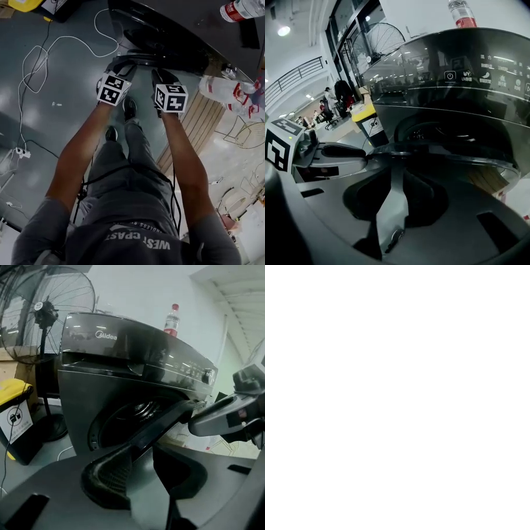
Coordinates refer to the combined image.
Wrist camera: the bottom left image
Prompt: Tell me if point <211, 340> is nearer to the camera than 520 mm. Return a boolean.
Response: False

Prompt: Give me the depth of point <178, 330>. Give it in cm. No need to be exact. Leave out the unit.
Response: 86

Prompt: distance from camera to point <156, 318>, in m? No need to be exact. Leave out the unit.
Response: 0.76

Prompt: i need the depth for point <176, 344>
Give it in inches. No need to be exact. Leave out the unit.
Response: 8

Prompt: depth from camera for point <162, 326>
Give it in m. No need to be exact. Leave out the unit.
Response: 0.80

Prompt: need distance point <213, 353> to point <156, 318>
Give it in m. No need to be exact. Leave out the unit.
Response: 1.25

